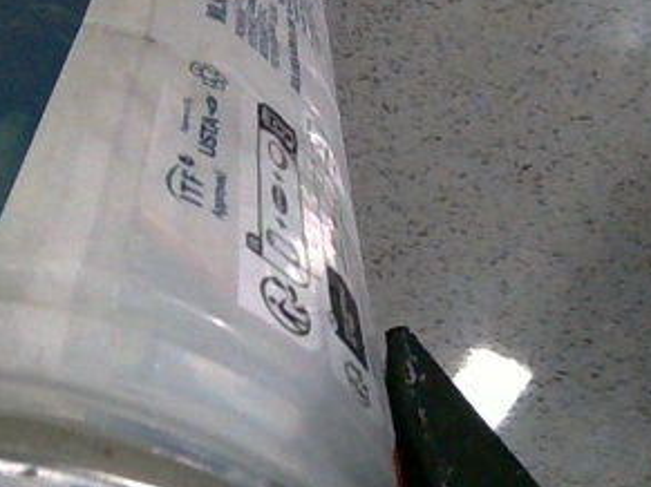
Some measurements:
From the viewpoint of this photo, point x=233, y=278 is 71 mm away.
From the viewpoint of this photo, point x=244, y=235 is 75 mm away.
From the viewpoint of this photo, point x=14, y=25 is 88 mm away.
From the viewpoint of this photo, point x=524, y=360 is 357 mm away.
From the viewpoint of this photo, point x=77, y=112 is 76 mm away.
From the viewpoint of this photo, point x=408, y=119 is 320 mm away.
